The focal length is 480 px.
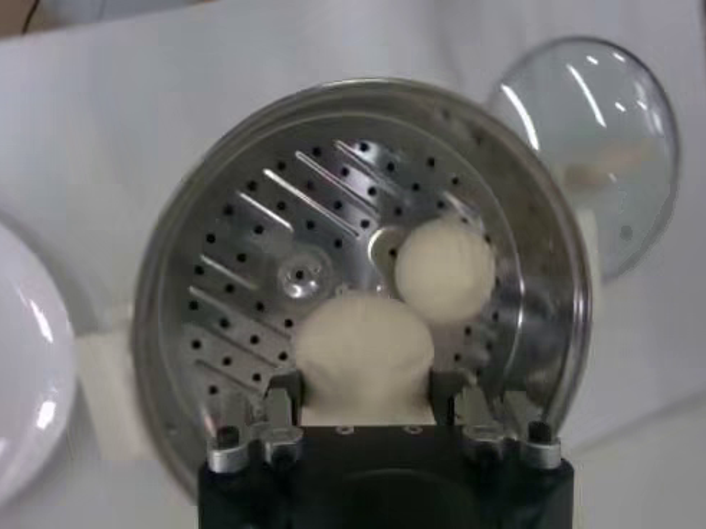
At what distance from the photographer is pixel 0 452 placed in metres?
0.419

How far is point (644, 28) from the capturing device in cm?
57.2

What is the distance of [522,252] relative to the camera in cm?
37.7

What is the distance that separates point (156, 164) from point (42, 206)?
0.106m

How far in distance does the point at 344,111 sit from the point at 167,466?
0.246 metres

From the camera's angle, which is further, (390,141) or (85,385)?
(390,141)

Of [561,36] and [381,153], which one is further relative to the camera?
[561,36]

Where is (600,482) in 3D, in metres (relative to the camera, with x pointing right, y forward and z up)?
(0.287, 0.544, -0.252)

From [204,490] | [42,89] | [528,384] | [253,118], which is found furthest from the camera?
[42,89]

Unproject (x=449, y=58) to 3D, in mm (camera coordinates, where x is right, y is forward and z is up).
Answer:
(104, 516, 223)

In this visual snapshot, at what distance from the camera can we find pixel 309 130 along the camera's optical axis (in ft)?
1.088

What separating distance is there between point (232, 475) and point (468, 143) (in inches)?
10.81

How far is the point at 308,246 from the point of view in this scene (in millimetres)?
347

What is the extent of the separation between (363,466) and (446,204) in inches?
10.27

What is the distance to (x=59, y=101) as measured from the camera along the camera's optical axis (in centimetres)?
41.9

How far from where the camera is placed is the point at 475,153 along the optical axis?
13.67 inches

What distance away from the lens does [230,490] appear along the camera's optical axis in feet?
0.436

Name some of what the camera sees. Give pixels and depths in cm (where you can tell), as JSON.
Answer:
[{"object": "baozi", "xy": [363, 350]}, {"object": "perforated tray", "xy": [271, 229], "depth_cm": 33.8}]
